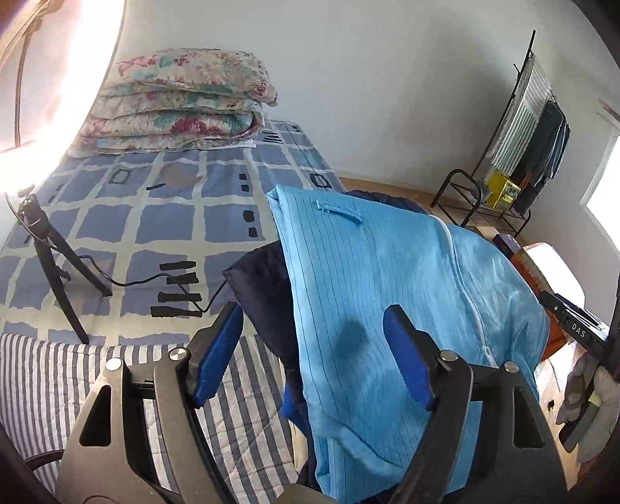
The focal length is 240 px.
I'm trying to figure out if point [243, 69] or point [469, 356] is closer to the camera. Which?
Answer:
Point [469, 356].
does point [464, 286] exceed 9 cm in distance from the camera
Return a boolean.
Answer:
True
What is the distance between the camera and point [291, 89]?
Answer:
~103.0 cm.
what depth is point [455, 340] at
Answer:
~15.2 cm.
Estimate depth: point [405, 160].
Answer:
~155.8 cm.
